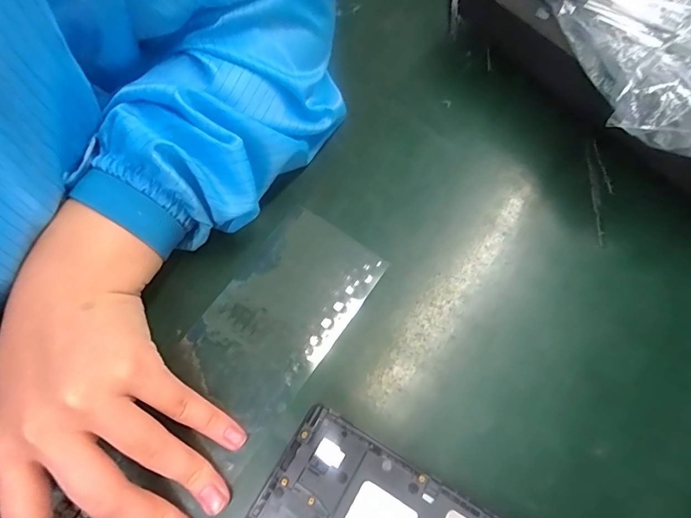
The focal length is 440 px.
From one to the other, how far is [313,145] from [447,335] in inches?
5.61

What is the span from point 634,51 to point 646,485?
231 millimetres

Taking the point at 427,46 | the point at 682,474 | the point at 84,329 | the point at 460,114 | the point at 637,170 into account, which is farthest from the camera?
the point at 427,46

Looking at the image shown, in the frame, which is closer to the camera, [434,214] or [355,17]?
[434,214]

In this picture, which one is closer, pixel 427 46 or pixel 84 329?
pixel 84 329

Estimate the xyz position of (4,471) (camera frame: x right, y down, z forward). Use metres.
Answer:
(-0.145, 0.090, 0.187)

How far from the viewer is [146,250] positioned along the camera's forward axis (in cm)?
22.1

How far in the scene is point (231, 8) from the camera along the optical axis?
22.7cm

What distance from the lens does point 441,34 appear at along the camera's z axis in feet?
1.138

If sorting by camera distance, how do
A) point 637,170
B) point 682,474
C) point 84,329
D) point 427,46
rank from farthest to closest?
point 427,46
point 637,170
point 682,474
point 84,329

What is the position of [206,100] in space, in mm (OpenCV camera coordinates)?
(-70, -80, 221)

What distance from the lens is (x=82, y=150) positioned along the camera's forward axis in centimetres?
22.2

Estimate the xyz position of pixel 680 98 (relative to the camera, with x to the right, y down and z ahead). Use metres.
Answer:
(0.158, -0.076, 0.208)

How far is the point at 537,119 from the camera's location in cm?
30.1

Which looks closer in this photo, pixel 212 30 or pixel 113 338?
pixel 113 338

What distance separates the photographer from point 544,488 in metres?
0.220

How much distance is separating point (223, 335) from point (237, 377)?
2.5 cm

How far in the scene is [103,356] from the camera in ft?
0.623

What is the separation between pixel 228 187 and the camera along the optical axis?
0.738ft

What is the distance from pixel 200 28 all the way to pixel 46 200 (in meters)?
0.116

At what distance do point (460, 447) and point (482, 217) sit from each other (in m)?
0.136

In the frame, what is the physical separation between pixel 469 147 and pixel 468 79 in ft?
0.209

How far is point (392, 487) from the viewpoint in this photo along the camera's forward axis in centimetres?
19.8
